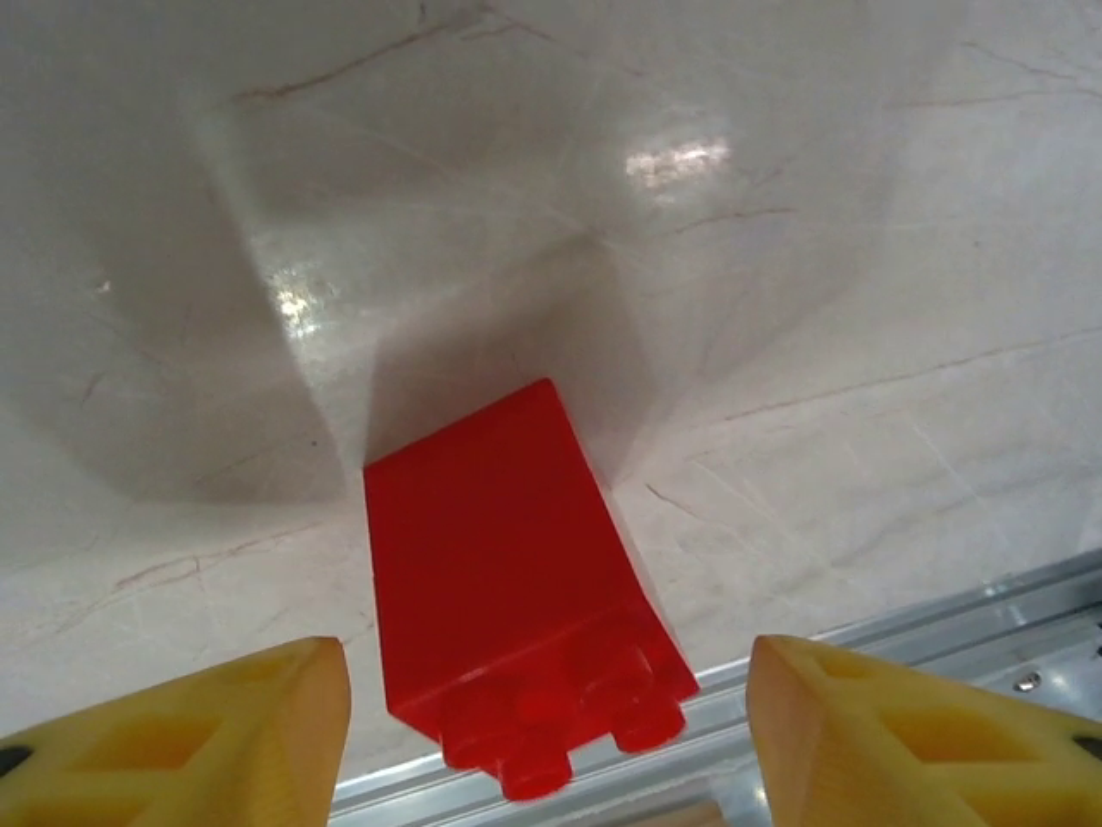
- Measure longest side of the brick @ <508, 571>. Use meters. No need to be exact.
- 0.05 m
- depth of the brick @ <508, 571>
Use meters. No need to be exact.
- 0.08 m
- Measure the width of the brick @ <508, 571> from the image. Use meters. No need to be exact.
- 0.03 m
